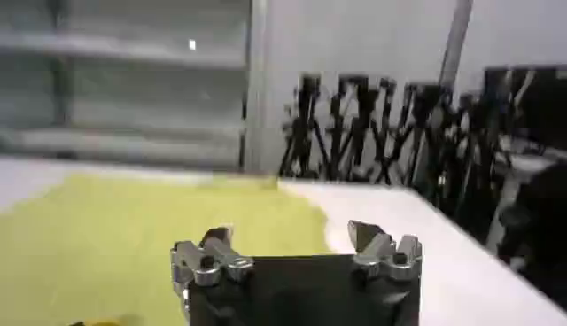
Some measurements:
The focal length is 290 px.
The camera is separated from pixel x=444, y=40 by 1672mm.
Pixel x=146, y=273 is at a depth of 344mm.
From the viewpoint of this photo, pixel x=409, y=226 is 539mm away.
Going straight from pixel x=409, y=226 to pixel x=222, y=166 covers 1107mm.
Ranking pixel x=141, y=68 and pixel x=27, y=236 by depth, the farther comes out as pixel x=141, y=68.
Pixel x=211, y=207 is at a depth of 536mm.
